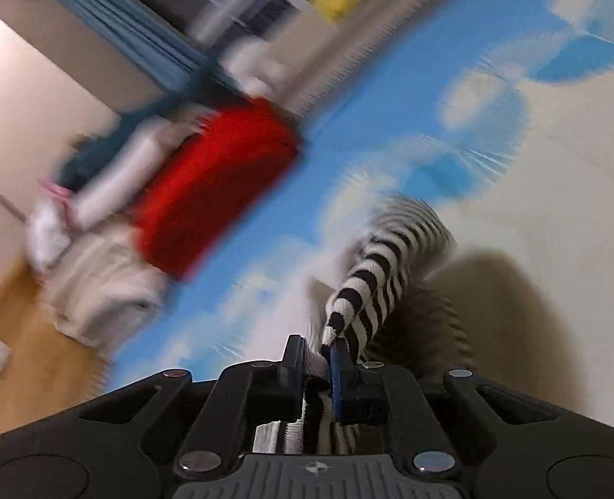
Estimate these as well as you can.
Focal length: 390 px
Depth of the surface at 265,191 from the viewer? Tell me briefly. Roughly 109.8 cm.
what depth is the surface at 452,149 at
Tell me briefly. Around 54.4 cm.
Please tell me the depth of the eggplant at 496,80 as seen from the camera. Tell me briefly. The camera can't see the eggplant from here.
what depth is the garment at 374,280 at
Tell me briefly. About 14.4 cm.
